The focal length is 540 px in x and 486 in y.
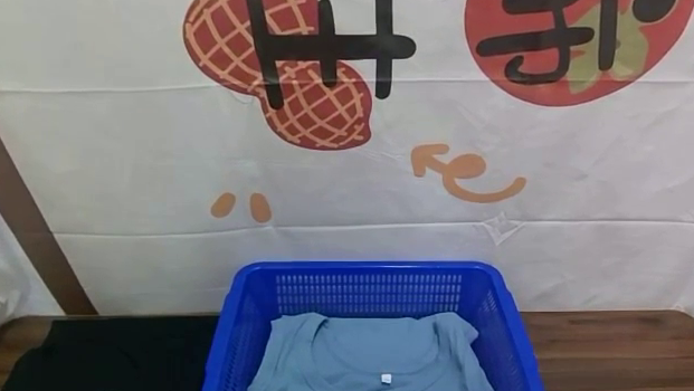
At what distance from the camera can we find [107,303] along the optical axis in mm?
767

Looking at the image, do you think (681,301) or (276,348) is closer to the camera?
(276,348)

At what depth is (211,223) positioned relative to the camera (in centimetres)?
67.5

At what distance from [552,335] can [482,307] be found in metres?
0.15

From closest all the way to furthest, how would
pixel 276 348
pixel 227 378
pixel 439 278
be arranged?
pixel 227 378 < pixel 276 348 < pixel 439 278

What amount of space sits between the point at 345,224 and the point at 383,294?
0.434 ft

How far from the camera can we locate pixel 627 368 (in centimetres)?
67.8

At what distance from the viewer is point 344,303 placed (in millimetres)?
734

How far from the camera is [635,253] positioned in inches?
28.28

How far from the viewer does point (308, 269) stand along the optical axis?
2.403 ft

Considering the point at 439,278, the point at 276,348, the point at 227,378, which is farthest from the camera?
the point at 439,278

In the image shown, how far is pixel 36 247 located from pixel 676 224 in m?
0.83

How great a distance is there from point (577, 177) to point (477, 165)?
0.436 feet

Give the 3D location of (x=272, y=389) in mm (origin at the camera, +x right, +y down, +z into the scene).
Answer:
(-87, 252, 609)

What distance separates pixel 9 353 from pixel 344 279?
44.7cm

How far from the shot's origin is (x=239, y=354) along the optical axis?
61.0 cm

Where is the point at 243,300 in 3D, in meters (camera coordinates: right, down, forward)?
(-0.127, 0.145, 0.664)

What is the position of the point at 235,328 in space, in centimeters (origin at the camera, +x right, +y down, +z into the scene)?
(-13.0, 17.4, 62.0)

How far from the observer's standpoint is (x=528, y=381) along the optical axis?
1.722 ft

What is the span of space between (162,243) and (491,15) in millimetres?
479

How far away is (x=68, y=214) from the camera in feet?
2.15

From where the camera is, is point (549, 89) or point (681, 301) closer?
point (549, 89)
